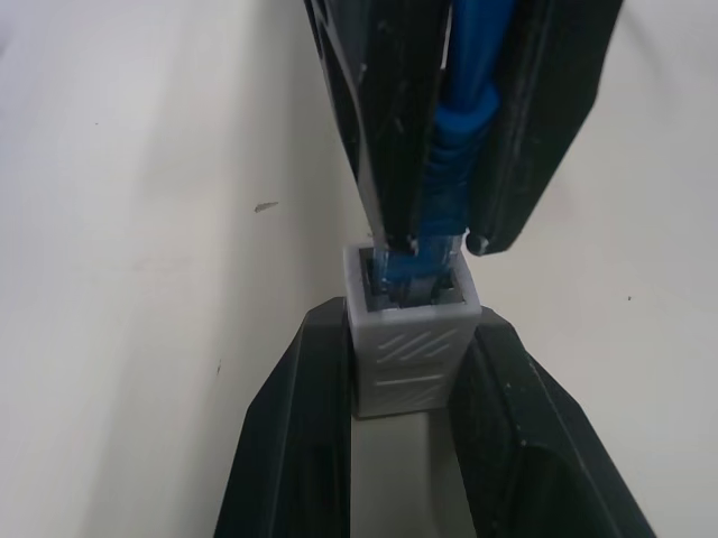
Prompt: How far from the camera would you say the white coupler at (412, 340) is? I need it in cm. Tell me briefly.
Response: The depth of the white coupler at (412, 340) is 7.3 centimetres.

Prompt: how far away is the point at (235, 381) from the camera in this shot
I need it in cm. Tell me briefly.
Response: The point at (235, 381) sits 10.1 centimetres from the camera.

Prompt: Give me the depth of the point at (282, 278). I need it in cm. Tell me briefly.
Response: The point at (282, 278) lies at roughly 11.5 centimetres from the camera.

